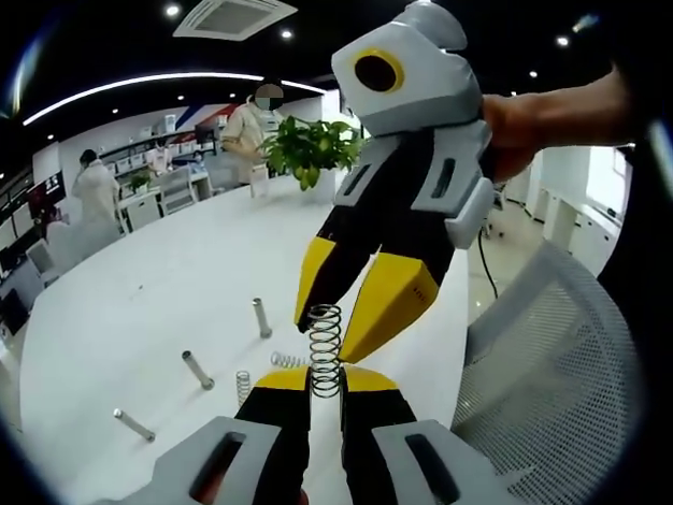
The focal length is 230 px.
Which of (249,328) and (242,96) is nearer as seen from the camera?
(249,328)

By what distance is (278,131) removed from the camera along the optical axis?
73.9 cm

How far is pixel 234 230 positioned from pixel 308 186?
0.294m

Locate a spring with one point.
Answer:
(327, 349)

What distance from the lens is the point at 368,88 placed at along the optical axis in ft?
0.328

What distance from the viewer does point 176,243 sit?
56.3cm

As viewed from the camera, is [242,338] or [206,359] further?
[242,338]

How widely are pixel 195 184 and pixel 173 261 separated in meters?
2.887

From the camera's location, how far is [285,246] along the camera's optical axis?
0.508 meters

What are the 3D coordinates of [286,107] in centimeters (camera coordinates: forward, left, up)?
(555.0, 141.7, 423.1)

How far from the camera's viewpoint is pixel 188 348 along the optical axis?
0.242 metres

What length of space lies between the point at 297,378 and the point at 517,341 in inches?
10.45

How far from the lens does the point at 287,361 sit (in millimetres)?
238

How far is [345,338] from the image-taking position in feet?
0.270

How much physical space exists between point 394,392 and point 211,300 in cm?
35.4

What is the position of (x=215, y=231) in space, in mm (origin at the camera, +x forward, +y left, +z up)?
(624, 368, 67)

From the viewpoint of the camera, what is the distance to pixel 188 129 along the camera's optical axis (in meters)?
4.064

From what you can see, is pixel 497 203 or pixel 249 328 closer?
pixel 249 328
